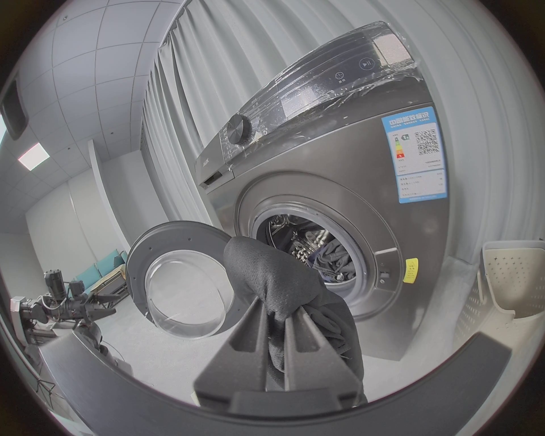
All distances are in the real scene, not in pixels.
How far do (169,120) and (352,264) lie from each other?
1788 millimetres

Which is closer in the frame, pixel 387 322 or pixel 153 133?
pixel 387 322

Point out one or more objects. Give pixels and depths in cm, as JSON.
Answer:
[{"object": "dark cloth", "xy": [267, 272], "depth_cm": 8.2}]

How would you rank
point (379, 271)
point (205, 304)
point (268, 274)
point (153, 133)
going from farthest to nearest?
1. point (153, 133)
2. point (205, 304)
3. point (379, 271)
4. point (268, 274)

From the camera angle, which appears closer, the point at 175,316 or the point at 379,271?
the point at 379,271

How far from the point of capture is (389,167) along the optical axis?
0.152 m

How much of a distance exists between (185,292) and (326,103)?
59.2cm

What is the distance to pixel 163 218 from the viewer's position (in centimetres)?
327.9

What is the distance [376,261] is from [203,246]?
0.441 meters

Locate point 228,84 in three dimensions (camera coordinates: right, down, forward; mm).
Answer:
(-295, -884, 746)

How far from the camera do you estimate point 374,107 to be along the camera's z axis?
0.419ft

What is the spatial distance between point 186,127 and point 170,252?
1289mm

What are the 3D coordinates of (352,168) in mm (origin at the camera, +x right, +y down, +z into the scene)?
(110, -68, 183)

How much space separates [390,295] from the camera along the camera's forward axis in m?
0.225

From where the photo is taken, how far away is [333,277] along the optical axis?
1.449 ft

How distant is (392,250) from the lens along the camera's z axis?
0.196 meters

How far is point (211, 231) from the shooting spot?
0.426 meters

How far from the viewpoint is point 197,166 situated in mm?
449
